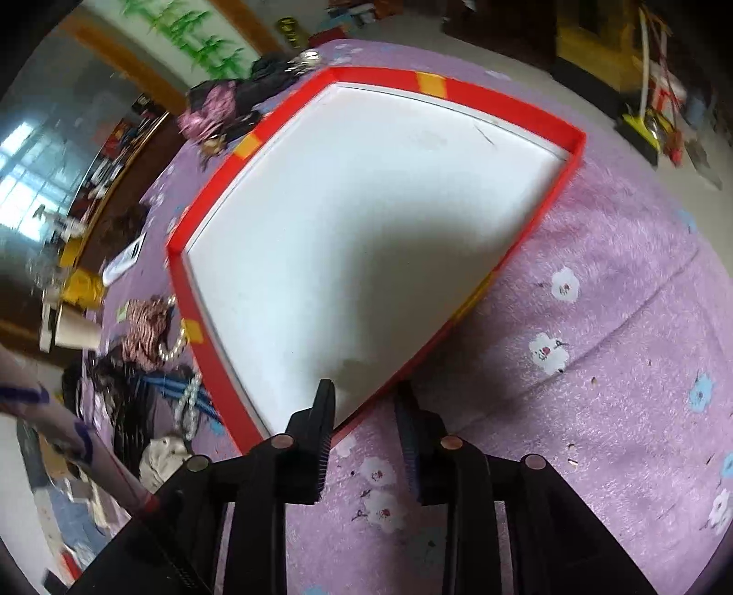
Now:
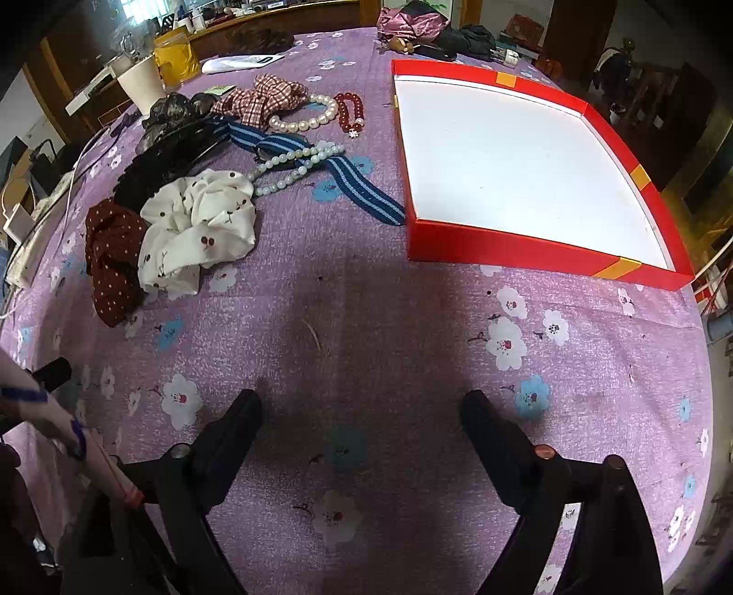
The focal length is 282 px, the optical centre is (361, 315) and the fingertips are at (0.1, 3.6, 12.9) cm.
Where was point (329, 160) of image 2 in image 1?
[198, 401]
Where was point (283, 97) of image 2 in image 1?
[149, 333]
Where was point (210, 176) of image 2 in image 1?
[156, 450]
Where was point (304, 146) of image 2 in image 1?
[185, 383]
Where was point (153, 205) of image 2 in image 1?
[145, 481]
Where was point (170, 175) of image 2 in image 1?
[138, 439]
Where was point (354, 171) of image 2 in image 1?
[212, 407]
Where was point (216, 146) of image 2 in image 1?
[147, 395]
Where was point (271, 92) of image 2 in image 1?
[140, 336]
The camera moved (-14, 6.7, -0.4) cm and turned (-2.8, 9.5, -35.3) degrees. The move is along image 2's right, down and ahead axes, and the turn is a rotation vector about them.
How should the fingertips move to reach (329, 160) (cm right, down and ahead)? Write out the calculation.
Match in image 1: (198, 401)
Lens distortion: too large to triangulate
Estimated depth ≈ 16.3 cm
Right of the camera ≈ -2.1 cm
Down from the camera ≈ -10.1 cm
Offset = (right, down, depth) - fingertips = (-2.1, -10.1, 16.3) - (0.1, 3.6, 12.9) = (-2.2, -13.7, 3.4) cm
Is that point where the fingertips would close? no
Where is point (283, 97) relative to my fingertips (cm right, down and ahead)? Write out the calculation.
Match in image 1: (149, 333)
Lens distortion: too large to triangulate
Estimated depth ≈ 18.6 cm
Right of the camera ≈ -6.9 cm
Down from the camera ≈ -19.3 cm
Offset = (right, down, depth) - fingertips = (-6.9, -19.3, 18.6) - (0.1, 3.6, 12.9) = (-7.0, -22.9, 5.7) cm
Is that point where the fingertips would close? no
